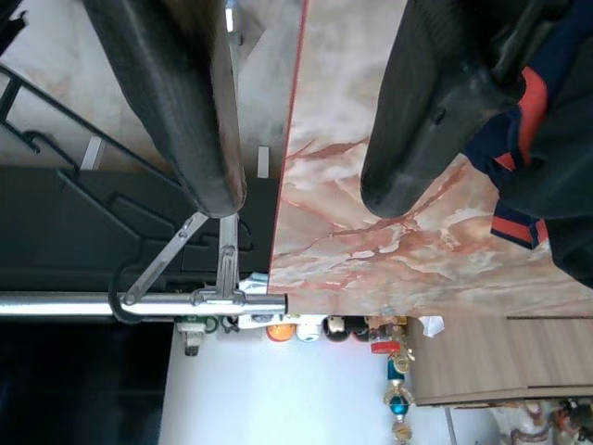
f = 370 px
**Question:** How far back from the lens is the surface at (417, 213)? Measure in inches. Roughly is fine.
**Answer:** I'd estimate 12 in.

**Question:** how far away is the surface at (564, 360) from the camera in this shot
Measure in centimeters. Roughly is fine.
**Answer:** About 89 cm.

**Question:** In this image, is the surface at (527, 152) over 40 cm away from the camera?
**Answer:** no

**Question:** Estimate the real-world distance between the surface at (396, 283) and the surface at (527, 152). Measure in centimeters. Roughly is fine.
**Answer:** Roughly 30 cm in a straight line.

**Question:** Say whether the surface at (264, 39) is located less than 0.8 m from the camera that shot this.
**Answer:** no

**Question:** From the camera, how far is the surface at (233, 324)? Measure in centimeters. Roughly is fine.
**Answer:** The surface at (233, 324) sits about 127 cm away.

